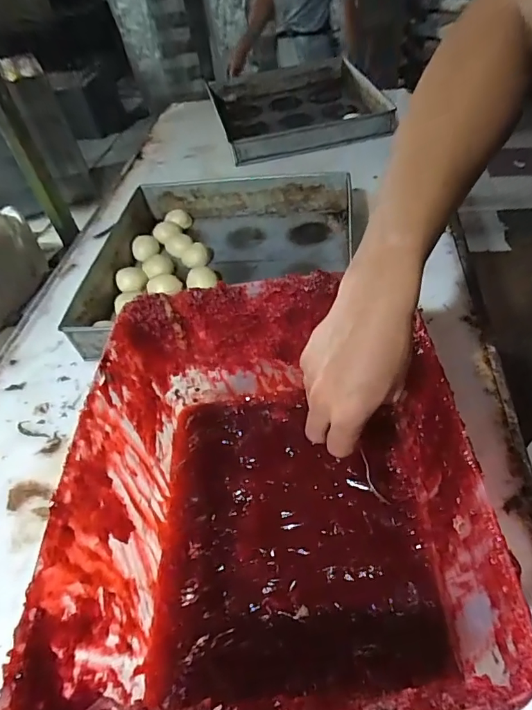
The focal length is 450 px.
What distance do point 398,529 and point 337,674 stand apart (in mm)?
135

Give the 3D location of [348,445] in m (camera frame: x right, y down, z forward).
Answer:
(0.068, 0.074, 0.350)

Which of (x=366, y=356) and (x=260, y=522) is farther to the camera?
(x=260, y=522)

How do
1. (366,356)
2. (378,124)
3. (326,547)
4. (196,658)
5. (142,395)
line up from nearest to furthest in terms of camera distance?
1. (366,356)
2. (196,658)
3. (326,547)
4. (142,395)
5. (378,124)

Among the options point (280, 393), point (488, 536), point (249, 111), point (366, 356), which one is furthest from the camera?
point (249, 111)

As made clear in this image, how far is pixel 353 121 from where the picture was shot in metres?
1.074

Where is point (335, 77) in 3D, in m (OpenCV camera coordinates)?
(0.213, -0.803, 1.385)

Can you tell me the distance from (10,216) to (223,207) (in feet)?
6.748

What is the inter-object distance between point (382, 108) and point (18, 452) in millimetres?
1050

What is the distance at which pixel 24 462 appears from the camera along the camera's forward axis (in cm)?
58.8

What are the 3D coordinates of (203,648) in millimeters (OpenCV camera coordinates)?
(-52, 250, 367)

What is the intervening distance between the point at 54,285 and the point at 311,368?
672 millimetres

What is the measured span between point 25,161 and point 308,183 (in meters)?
2.172

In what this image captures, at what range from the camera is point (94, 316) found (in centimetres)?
73.5

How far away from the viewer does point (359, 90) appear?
49.45 inches

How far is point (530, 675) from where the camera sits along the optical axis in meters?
0.188

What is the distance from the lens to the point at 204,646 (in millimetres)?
367

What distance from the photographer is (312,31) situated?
1.922m

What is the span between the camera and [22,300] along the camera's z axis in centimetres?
240.1

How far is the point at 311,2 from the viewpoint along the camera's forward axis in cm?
181.8

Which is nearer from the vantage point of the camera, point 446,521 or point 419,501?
point 446,521

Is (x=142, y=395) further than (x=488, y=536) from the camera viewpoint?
Yes

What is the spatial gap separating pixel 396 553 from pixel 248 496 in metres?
0.162
